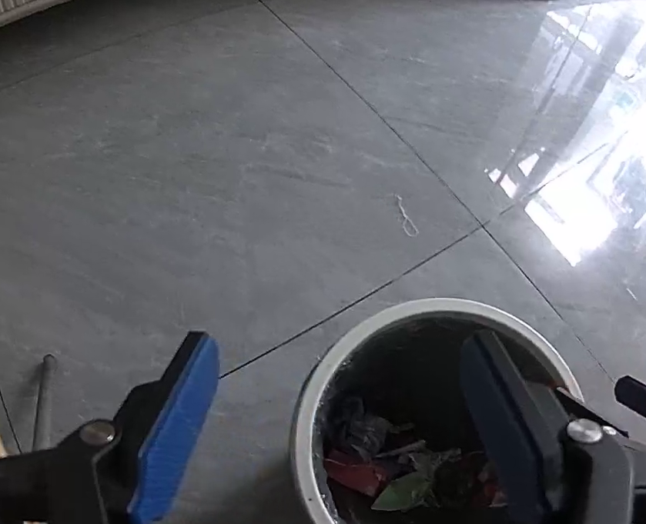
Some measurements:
### What depth would a depth sensor at the camera report for the spot at pixel column 23, row 216?
[A] 104.1 centimetres [B] 67.7 centimetres [C] 160.1 centimetres [D] 246.3 centimetres
[B]

### In this picture, how far from the camera is the spot at pixel column 530, row 34?
[A] 115.9 centimetres [B] 249.1 centimetres
[A]

### Is the spot at pixel column 249, row 499 in excess of 100 centimetres from the lens?
[A] No [B] Yes
[A]

### How far does the spot at pixel column 483, row 198 sit from the spot at pixel column 23, row 216?
[A] 80.6 centimetres [B] 151.3 centimetres
[A]

### Please give distance of the spot at pixel column 585, row 14 from the spot at pixel column 302, row 318.
[A] 55.1 centimetres [B] 90.9 centimetres [C] 33.4 centimetres [D] 150.0 centimetres
[D]

### What's the distance to the spot at pixel column 483, row 198 from the camera position?
[A] 53.2 centimetres [B] 81.1 centimetres
[B]

### Compared with the spot at pixel column 302, row 318, is the spot at pixel column 585, row 14 farther from the camera?
[A] No [B] Yes
[B]

### I want to know how far the spot at pixel column 249, row 188 is from the camera.
[A] 153.0 centimetres [B] 308.6 centimetres [C] 75.9 centimetres [D] 622.2 centimetres
[C]

